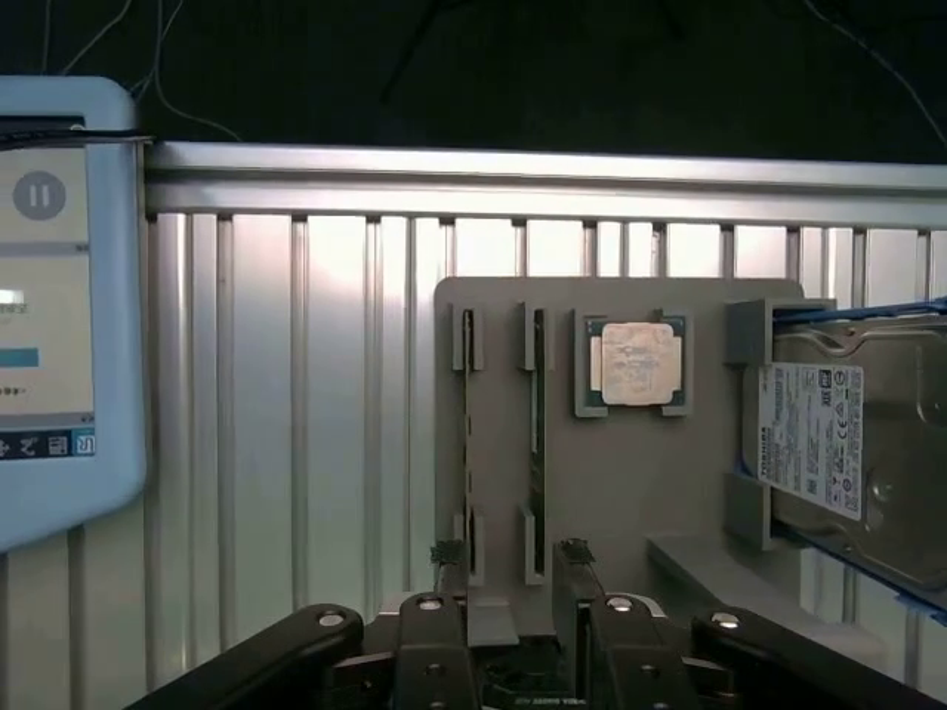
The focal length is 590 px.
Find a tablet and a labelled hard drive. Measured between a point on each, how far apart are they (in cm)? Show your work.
Tablet: at (59, 296), depth ≈ 27.7 cm
Labelled hard drive: at (844, 445), depth ≈ 23.8 cm
Gap across the image ≈ 35.8 cm
Depth gap = 27.7 − 23.8 = 3.9 cm
Distance = √(gap across the image² + depth gap²) = √(35.8² + 3.9²) = 36.0 cm
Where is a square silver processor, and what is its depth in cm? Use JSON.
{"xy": [635, 363], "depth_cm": 30.7}
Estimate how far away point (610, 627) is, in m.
0.10
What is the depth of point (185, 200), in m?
0.31
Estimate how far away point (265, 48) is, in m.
1.12
